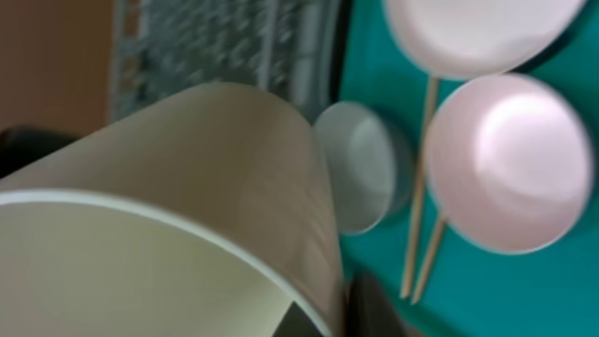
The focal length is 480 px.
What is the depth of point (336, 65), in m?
0.484
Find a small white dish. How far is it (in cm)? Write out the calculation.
Position in the image: (363, 144)
Edge pixels: (353, 102), (381, 220)
Span in pixels = sqrt((381 - 353)**2 + (220 - 102)**2) = 121 px
Actual span ~ 11.1 cm
Depth = focal length * actual span / span in pixels = 480 * 11.1 / 121 = 44.0 cm
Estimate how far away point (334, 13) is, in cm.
46.7
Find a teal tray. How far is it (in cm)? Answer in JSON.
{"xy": [539, 314], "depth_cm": 34.8}
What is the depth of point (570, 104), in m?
0.329
